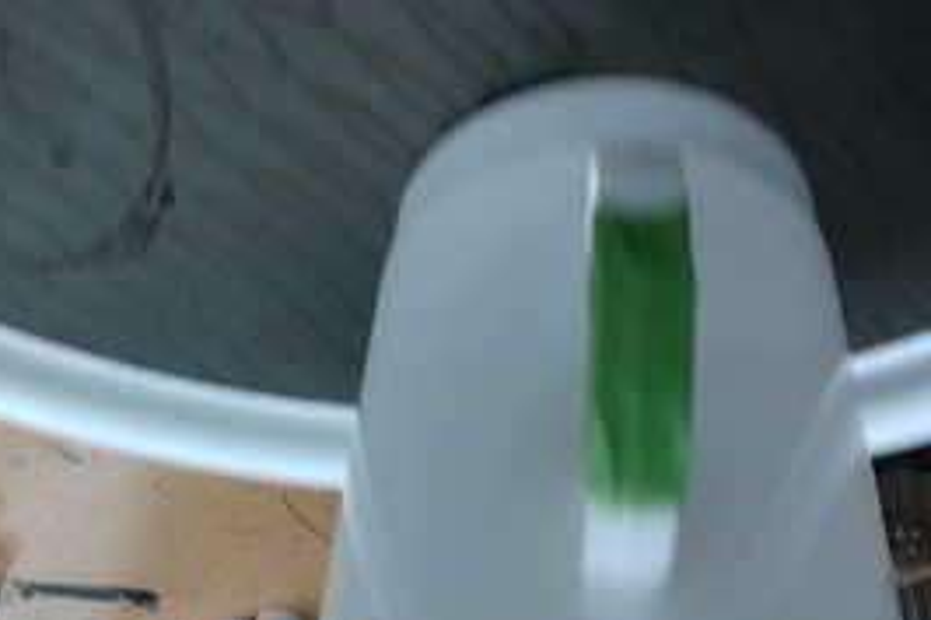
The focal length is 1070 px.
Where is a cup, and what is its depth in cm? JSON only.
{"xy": [617, 457], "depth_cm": 8.6}
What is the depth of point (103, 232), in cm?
18.0
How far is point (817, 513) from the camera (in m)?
0.113
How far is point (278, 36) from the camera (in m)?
0.144
